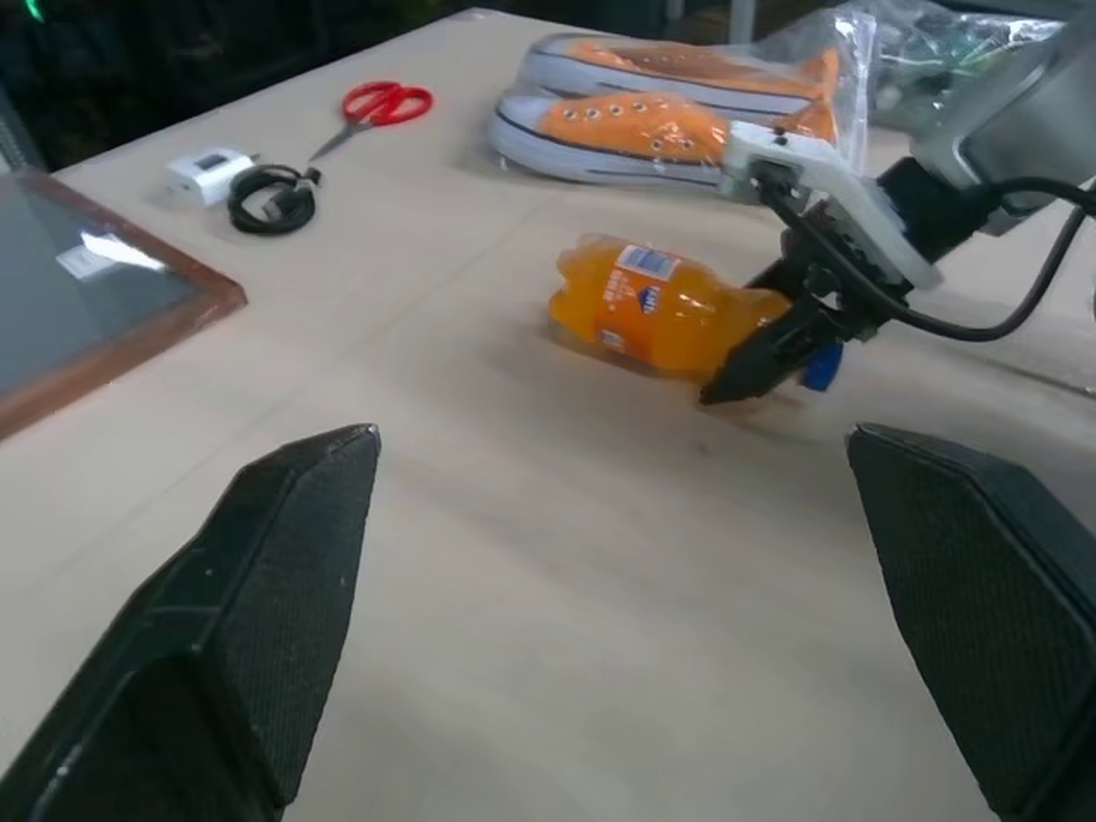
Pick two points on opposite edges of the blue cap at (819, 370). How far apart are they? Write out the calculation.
Physical size ≈ 2.4 cm
Edges: (811, 388), (834, 342)
Size in the image = √((834 − 811)² + (388 − 342)²) = 51 px
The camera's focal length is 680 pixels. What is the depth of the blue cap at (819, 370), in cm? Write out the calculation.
Depth = focal length × physical size ÷ size in the image = 680 × 2.4 ÷ 51 = 32.0 cm
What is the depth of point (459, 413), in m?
0.346
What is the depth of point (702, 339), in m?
0.334
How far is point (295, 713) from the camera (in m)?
0.070
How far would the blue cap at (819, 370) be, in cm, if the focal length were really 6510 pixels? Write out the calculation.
Depth = focal length × physical size ÷ size in the image = 6510 × 2.4 ÷ 51 = 306.4 cm
